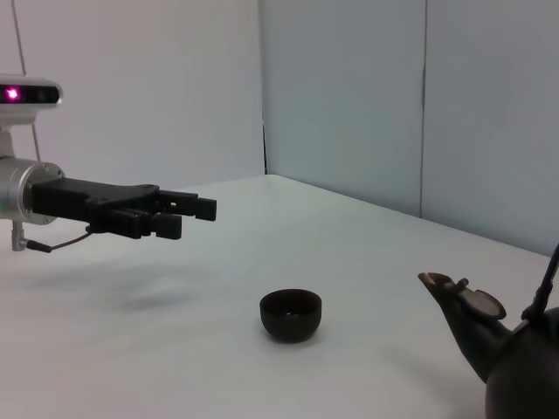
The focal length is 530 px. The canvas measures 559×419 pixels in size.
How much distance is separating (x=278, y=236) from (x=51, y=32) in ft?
1.466

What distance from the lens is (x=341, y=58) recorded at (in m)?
0.798

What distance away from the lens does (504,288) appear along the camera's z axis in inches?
20.07

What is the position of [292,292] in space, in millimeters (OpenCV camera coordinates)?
(6, 70, 447)

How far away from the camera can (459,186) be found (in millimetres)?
671

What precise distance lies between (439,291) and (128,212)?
27.5cm

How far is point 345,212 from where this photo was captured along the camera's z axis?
771 mm

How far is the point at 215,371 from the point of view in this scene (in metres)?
0.388

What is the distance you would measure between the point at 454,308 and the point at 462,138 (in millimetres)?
437

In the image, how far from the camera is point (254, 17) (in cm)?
94.2

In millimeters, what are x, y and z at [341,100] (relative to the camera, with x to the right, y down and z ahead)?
(86, -170, 818)

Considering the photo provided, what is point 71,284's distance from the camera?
55.0 cm

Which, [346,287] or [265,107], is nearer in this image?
[346,287]

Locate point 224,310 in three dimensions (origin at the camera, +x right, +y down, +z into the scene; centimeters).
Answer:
(-5.5, 9.1, 48.3)

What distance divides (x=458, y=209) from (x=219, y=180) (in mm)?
460

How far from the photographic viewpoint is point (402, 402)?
34.8 cm

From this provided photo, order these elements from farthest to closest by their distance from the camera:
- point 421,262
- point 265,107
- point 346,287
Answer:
point 265,107
point 421,262
point 346,287

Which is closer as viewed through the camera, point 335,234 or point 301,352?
point 301,352

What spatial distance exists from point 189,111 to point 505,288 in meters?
0.605

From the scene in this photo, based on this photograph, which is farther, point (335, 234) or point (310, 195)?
point (310, 195)

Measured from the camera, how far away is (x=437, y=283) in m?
0.266

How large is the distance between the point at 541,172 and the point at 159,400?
45.5 cm

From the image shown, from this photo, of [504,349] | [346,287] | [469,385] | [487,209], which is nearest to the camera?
[504,349]
